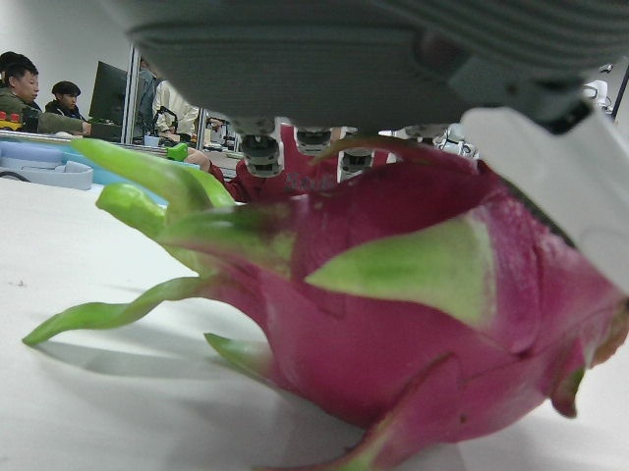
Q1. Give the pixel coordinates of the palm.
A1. (344, 49)

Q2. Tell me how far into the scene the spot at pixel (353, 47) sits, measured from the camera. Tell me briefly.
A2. I'd say 3.0 inches.

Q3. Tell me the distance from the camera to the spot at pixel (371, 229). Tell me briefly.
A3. About 5.2 inches from the camera.

